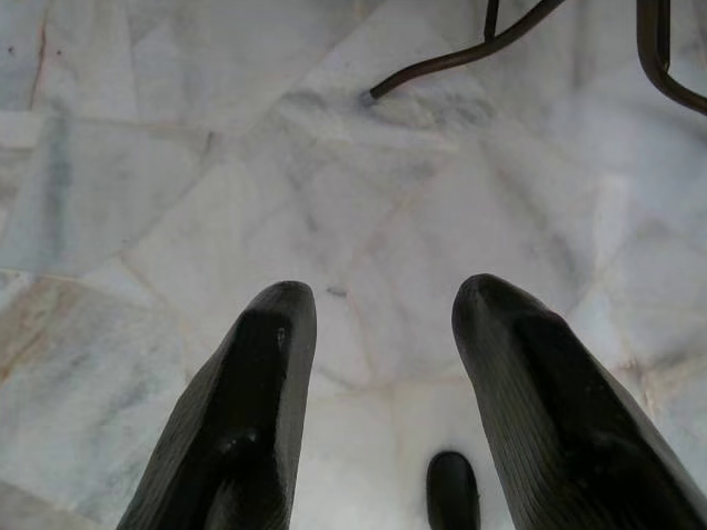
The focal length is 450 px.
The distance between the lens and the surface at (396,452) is 0.668 meters.
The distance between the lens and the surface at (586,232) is 0.749 meters.
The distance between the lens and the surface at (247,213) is 0.818 meters.
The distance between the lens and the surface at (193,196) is 0.839 meters.
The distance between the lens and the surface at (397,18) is 0.900 meters.
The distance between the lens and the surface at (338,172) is 0.820 meters.
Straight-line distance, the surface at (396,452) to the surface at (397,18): 0.811 meters.
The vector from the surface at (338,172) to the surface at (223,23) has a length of 0.422 meters.
